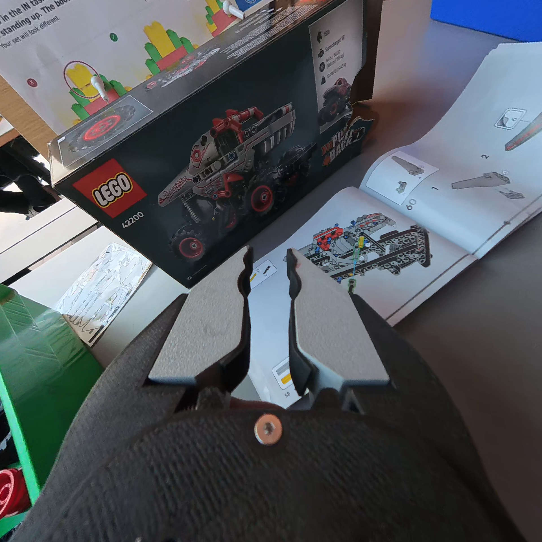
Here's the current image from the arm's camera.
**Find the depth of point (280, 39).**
0.157 metres

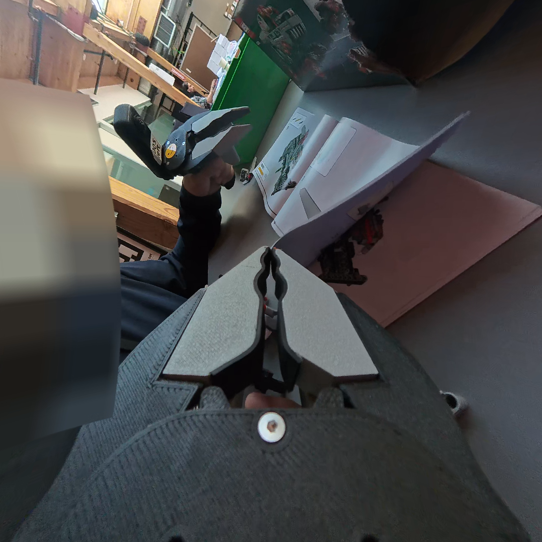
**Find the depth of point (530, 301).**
0.095 metres

